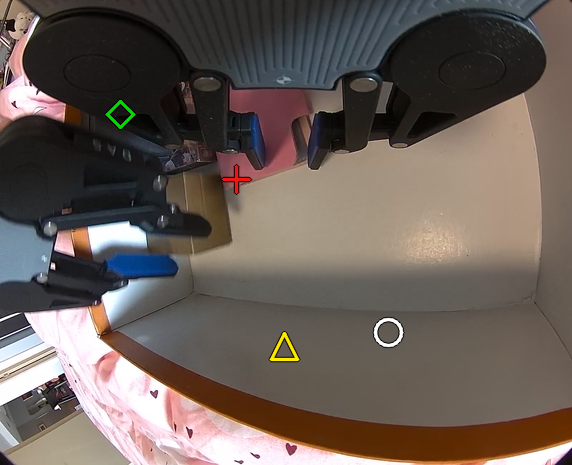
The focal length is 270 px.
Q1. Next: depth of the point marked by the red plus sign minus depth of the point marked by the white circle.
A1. approx. 3.4 centimetres

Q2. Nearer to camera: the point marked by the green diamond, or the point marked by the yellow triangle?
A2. the point marked by the green diamond

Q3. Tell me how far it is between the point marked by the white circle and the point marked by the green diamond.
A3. approx. 16.1 centimetres

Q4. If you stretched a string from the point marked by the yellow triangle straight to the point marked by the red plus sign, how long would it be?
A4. approx. 10.8 centimetres

